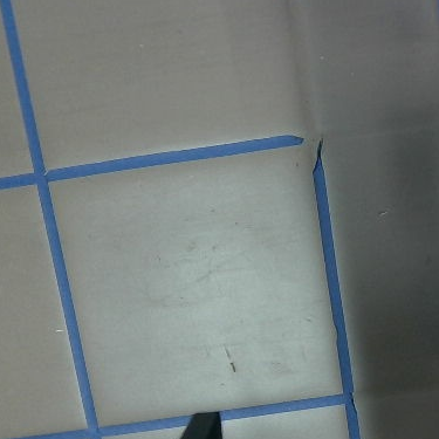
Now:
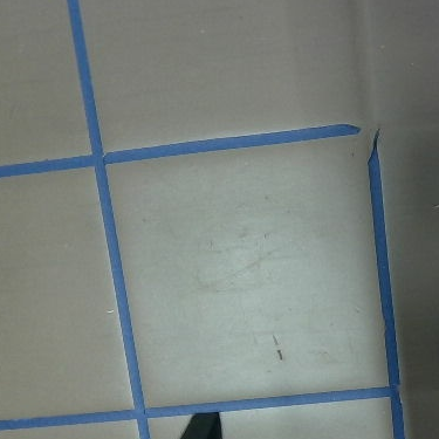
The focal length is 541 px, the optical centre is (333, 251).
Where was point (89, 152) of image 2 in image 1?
[31, 170]
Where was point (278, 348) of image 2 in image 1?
[230, 360]
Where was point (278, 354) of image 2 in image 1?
[231, 366]
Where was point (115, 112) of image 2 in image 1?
[56, 130]
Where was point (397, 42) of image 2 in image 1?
[336, 53]
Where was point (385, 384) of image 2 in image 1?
[339, 392]
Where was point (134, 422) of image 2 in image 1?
out of view
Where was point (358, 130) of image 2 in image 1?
[301, 141]
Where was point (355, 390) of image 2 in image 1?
[309, 399]
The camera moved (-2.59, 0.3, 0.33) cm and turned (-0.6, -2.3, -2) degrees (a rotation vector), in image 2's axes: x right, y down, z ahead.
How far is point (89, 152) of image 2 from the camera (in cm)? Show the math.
Match in image 1: (31, 170)
Lens distortion: small
Without the rotation = (31, 170) rotated by (0.6, 2.3, 2) degrees = (61, 156)
Parallax in x = 61 − 89 = -28 px
Pixels from centre = 61 − 333 = -272 px
Depth = (focal length × move right − pixels from centre × move ahead) / parallax = (541 × (-2.59) − (-272) × 0.33) / (-28) = (-1401.19 − (-89.76)) / (-28) = -1311.43 / (-28) = 46.8 cm
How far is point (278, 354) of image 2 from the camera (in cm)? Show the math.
Match in image 1: (231, 366)
Lens distortion: small
Without the rotation = (231, 366) rotated by (0.6, 2.3, 2) degrees = (250, 356)
Parallax in x = 250 − 278 = -28 px
Pixels from centre = 250 − 333 = -83 px
Depth = (focal length × move right − pixels from centre × move ahead) / parallax = (541 × (-2.59) − (-83) × 0.33) / (-28) = (-1401.19 − (-27.39)) / (-28) = -1373.8 / (-28) = 49.1 cm
